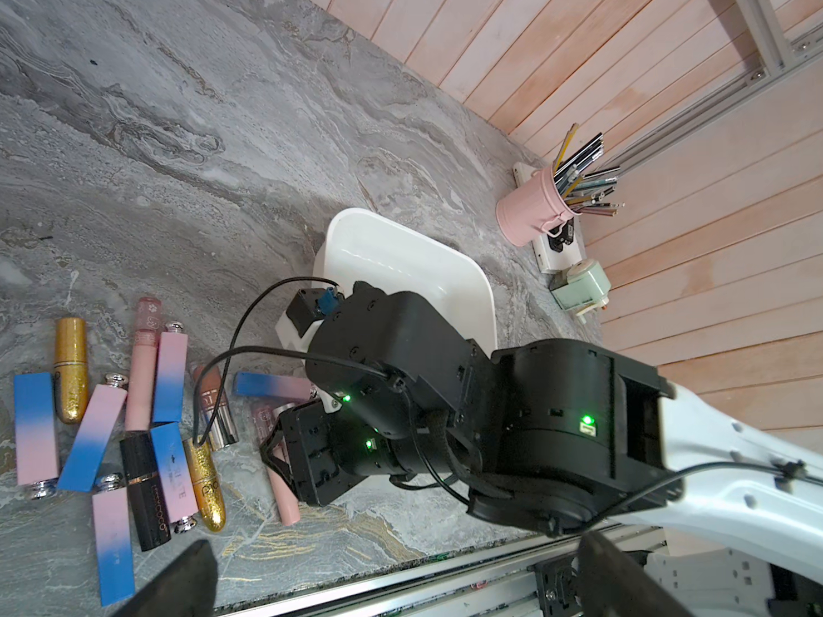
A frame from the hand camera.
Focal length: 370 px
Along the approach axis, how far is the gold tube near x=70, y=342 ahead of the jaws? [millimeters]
Roughly 183 millimeters ahead of the tips.
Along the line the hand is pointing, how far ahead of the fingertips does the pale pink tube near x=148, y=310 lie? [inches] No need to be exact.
9 inches ahead.
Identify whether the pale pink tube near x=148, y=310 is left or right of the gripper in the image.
Should be left.
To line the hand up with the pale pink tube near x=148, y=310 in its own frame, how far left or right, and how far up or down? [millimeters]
It's 204 millimeters to the left and 32 millimeters down in the gripper's frame.
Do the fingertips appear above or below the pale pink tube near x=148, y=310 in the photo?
In the photo, the fingertips are below the pale pink tube near x=148, y=310.
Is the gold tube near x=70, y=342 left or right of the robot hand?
Going by the photo, left.
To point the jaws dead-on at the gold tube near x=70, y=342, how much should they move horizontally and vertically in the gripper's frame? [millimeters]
To center the gold tube near x=70, y=342 on the tool axis, the gripper moves 241 millimeters to the left and 39 millimeters down.
